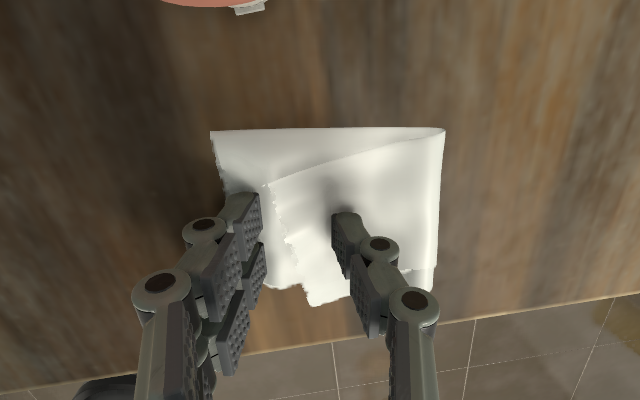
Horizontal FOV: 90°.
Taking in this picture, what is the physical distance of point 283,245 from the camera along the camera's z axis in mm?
155

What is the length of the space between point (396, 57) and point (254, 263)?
0.330 feet

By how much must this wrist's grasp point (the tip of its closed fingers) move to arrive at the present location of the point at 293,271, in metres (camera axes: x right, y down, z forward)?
(-0.003, 0.018, 0.019)

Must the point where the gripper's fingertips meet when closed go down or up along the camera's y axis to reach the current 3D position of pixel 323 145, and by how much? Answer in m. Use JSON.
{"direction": "up", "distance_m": 0.041}

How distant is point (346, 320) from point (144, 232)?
11.6cm

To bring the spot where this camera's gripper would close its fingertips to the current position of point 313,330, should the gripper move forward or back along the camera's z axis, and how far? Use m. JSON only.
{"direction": "forward", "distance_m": 0.042}

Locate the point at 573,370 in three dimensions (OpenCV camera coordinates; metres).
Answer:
(1.236, 0.831, 1.572)

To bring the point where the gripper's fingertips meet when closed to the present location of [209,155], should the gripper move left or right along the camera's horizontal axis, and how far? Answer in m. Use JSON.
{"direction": "left", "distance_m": 0.035}

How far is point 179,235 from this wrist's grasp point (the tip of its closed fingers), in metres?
0.055

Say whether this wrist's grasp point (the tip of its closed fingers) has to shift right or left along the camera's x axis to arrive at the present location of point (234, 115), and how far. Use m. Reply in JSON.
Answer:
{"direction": "left", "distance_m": 0.023}

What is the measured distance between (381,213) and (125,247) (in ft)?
0.391

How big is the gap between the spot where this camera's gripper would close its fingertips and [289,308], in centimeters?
5.2

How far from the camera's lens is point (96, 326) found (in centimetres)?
16.9

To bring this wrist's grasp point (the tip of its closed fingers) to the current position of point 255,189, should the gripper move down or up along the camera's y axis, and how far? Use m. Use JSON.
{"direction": "up", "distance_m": 0.023}

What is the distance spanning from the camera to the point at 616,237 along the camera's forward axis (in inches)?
6.93

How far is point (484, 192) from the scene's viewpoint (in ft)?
0.507

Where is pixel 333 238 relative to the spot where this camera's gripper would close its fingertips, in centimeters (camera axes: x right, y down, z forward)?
(1.7, -0.1, 0.3)

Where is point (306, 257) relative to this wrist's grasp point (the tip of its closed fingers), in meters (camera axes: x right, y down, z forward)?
(0.004, 0.010, 0.014)

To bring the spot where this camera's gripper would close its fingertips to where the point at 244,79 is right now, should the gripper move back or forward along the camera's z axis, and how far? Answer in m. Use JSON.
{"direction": "back", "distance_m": 0.023}

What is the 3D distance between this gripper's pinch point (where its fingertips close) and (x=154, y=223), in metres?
0.064
